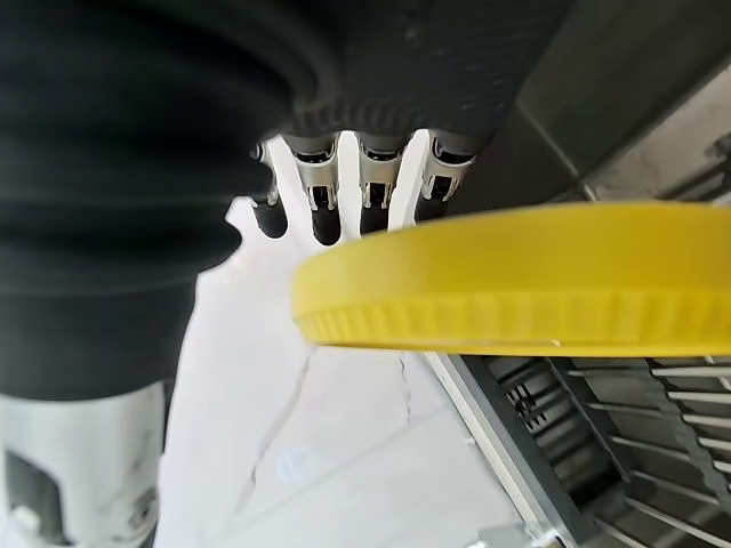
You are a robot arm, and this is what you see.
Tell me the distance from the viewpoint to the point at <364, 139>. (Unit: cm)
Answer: ~10.2 cm
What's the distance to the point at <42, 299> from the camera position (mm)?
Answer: ~45 mm
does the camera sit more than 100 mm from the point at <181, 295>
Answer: No
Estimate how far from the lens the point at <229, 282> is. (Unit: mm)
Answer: ~525 mm
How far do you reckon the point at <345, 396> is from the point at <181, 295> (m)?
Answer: ~0.456 m
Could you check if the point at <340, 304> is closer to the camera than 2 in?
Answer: No
